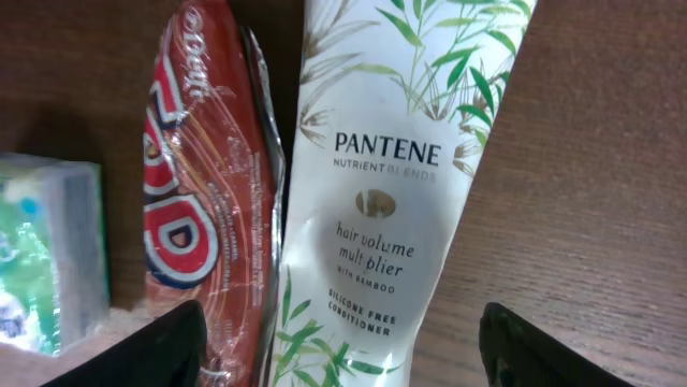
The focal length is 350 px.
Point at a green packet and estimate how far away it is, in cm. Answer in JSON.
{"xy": [54, 264], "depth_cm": 12.3}
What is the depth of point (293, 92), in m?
0.130
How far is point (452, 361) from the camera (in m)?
0.141
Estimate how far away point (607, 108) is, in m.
0.119
